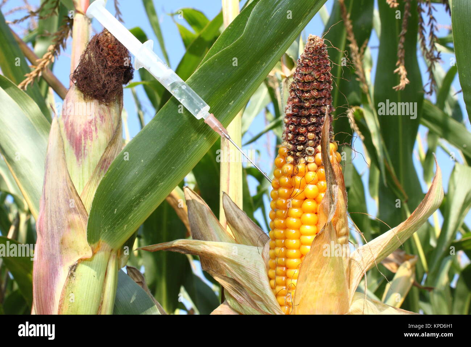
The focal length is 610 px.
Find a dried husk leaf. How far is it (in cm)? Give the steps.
Pixel: (326, 248)
Edge pixels: (320, 313), (327, 116)
Size in the image = sqrt((327 - 320)^2 + (313 - 116)^2) = 197 px
True size ≈ 11.6 cm
Distance from the camera = focal length * true size / size in the image = 610 * 11.6 / 197 = 35.9 cm
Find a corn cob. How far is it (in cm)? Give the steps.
Pixel: (300, 171)
Edge pixels: (282, 309), (317, 37)
Size in the image = sqrt((317 - 282)^2 + (309 - 37)^2) = 274 px
True size ≈ 17.1 cm
Distance from the camera = focal length * true size / size in the image = 610 * 17.1 / 274 = 38.1 cm
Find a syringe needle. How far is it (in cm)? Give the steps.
Pixel: (225, 134)
Edge pixels: (207, 116), (271, 182)
Size in the image = sqrt((271 - 207)^2 + (182 - 116)^2) = 92 px
True size ≈ 5.7 cm
Distance from the camera = focal length * true size / size in the image = 610 * 5.7 / 92 = 37.8 cm
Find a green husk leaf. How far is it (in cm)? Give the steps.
Pixel: (57, 230)
Edge pixels: (53, 313), (57, 121)
Size in the image = sqrt((57 - 53)^2 + (313 - 121)^2) = 192 px
True size ≈ 12.1 cm
Distance from the camera = focal length * true size / size in the image = 610 * 12.1 / 192 = 38.4 cm
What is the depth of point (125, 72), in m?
0.435
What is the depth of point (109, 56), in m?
0.426
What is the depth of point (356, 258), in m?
0.388
